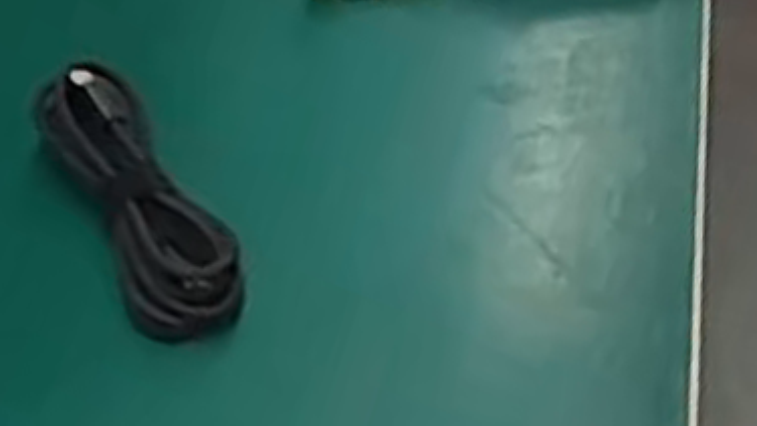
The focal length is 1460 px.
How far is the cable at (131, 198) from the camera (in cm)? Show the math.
Edges: (74, 63), (212, 335)
Physical span ≈ 9.9 cm
Apparent span = sqrt((212 - 74)^2 + (335 - 63)^2) = 305 px
Depth = focal length * physical span / apparent span = 1460 * 9.9 / 305 = 47.4 cm
